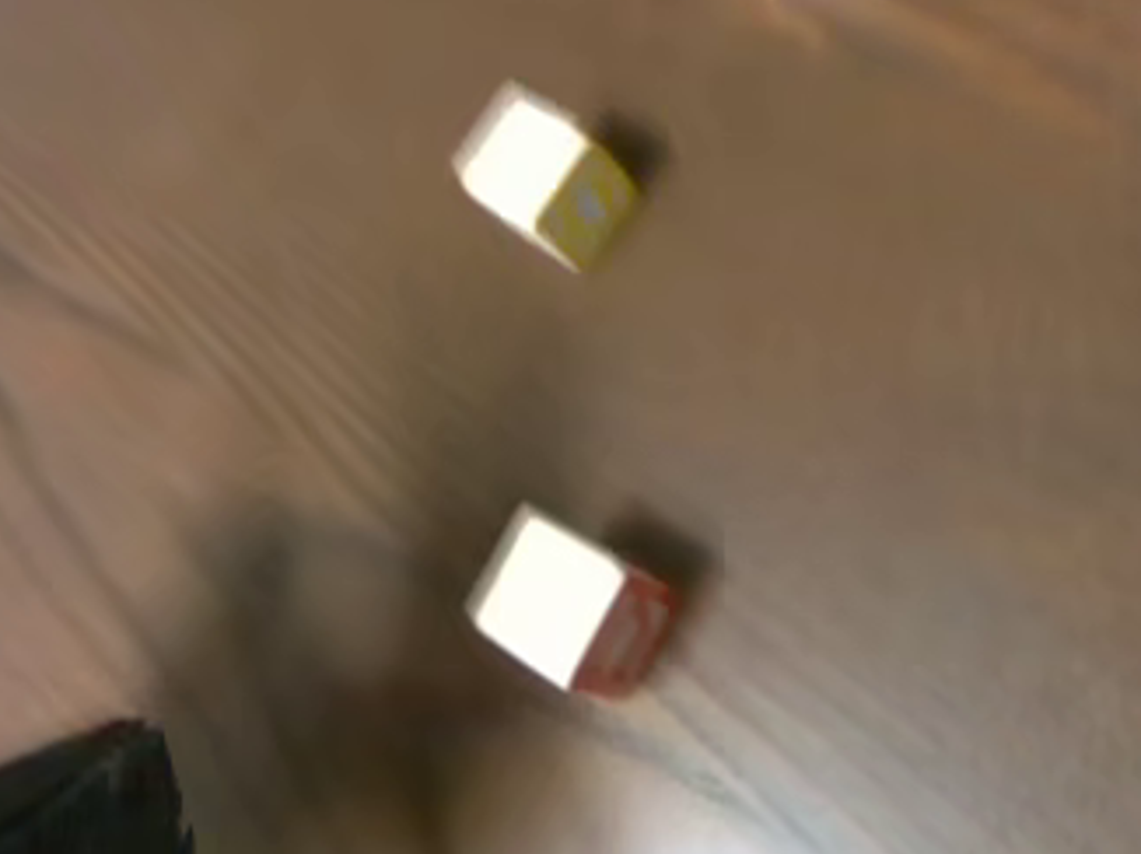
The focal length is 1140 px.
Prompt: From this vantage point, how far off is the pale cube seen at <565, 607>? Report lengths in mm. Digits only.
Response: 258

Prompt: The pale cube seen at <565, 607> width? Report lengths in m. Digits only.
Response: 0.030

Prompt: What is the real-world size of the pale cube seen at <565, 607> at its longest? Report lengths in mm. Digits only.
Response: 44

